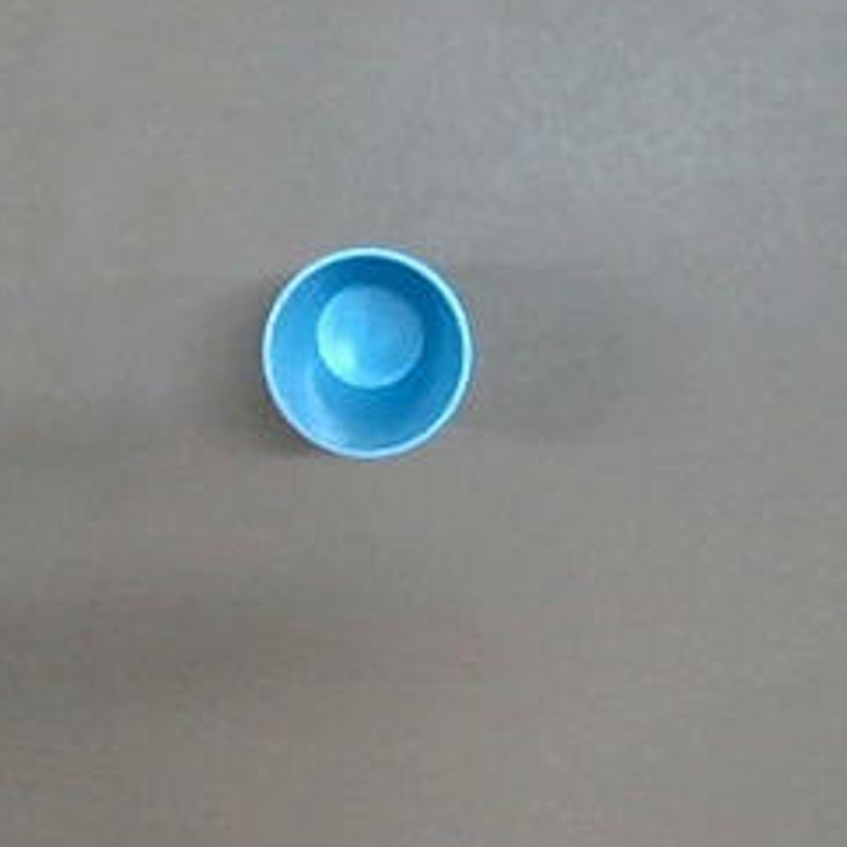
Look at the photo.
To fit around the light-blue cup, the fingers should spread 87 millimetres.
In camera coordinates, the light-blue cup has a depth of 603 millimetres.
